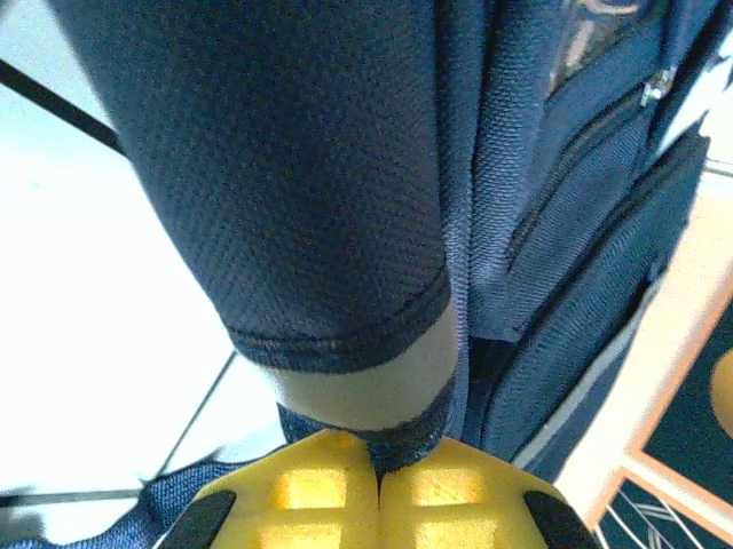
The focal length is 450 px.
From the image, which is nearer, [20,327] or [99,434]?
[20,327]

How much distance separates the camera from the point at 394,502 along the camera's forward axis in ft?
0.201

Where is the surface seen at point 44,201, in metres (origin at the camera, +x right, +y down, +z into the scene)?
(-0.072, -0.017, 0.100)

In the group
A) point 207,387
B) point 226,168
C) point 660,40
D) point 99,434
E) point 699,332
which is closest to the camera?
point 226,168

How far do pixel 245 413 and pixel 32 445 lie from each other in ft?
0.235

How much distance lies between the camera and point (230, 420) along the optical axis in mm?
174

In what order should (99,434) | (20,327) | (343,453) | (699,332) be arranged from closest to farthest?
(343,453)
(20,327)
(99,434)
(699,332)

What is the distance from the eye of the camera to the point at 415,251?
62 millimetres

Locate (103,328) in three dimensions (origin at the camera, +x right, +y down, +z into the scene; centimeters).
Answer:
(-7.1, 1.4, 12.3)

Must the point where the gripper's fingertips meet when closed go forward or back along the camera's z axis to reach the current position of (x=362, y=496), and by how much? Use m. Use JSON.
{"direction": "back", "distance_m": 0.032}

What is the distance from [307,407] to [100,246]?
0.259ft

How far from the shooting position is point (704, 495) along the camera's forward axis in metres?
0.580

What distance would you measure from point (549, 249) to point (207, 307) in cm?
11.8

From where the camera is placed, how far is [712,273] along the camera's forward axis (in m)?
0.648

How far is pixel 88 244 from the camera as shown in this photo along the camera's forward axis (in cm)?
11.1

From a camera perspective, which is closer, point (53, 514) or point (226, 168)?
point (226, 168)

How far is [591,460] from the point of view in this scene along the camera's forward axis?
647 millimetres

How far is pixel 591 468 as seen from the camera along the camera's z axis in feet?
2.114

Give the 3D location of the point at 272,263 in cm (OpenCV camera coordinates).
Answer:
(-1.1, -0.2, 5.5)

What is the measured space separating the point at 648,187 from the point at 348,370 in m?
0.212

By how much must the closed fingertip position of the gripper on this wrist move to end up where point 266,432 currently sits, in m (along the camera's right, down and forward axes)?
(-0.043, 0.032, 0.099)

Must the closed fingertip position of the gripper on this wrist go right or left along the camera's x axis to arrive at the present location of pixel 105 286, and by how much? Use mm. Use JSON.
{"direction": "left", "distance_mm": 69}

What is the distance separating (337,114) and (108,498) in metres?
0.157

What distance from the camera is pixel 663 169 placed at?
0.220 meters

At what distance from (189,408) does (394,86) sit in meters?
0.139

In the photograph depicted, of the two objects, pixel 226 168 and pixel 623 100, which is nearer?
pixel 226 168

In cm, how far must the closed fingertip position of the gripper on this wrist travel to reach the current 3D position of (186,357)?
8.0
